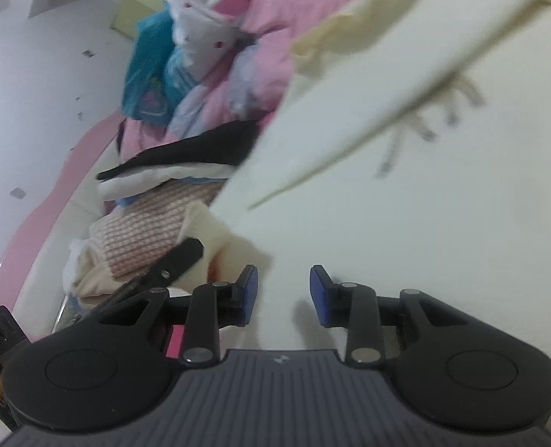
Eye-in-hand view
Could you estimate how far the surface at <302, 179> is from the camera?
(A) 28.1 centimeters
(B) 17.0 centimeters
A
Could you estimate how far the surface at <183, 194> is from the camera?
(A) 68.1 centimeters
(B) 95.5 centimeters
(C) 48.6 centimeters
C
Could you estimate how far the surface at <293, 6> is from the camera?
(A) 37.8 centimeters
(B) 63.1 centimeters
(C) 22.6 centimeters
A
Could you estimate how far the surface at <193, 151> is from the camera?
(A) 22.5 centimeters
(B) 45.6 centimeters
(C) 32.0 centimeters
B
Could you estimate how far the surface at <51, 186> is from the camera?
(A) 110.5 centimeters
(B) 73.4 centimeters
A
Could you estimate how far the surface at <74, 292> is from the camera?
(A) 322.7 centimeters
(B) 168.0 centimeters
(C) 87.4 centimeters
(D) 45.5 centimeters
D
